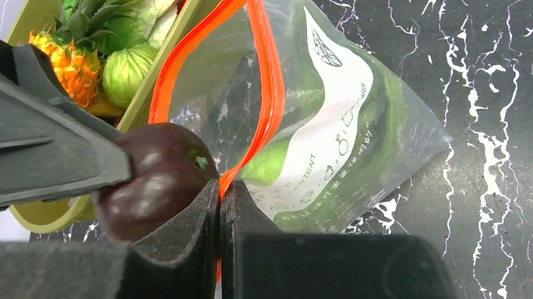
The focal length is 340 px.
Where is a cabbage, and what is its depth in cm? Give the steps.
Location: (129, 62)
Opposite edges: (108, 98), (139, 45)
Span in pixels = sqrt((139 - 108)^2 + (98 - 45)^2) = 61 px
Real span: about 8.1 cm
Distance = focal length * real span / span in pixels = 340 * 8.1 / 61 = 45.1 cm
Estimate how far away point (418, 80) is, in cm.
37.8
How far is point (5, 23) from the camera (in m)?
0.60
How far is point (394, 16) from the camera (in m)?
0.40
